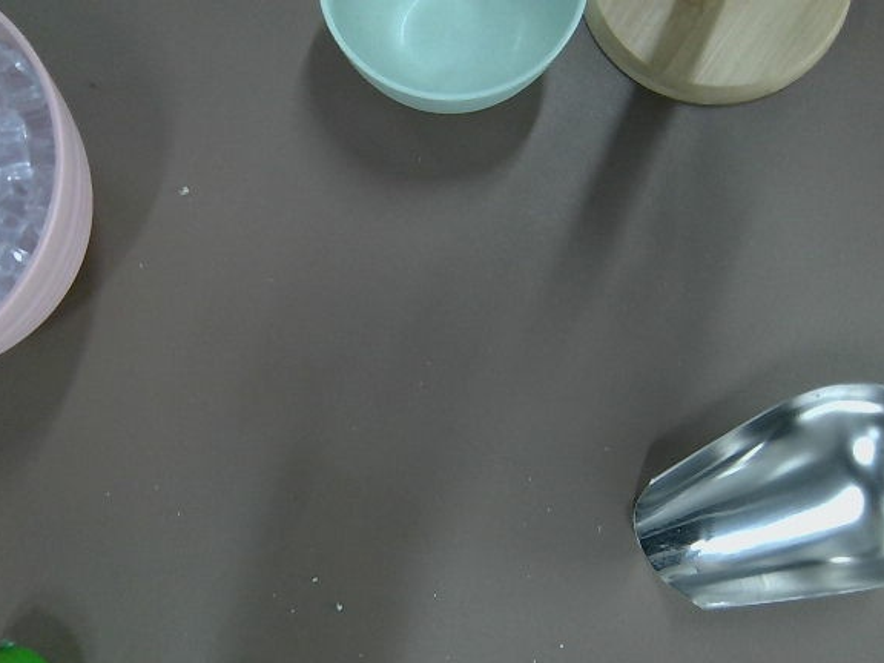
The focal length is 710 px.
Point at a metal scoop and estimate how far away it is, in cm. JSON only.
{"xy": [781, 513], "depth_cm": 35.2}
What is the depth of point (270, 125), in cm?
40.5
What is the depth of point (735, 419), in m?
0.376
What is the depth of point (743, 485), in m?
0.357
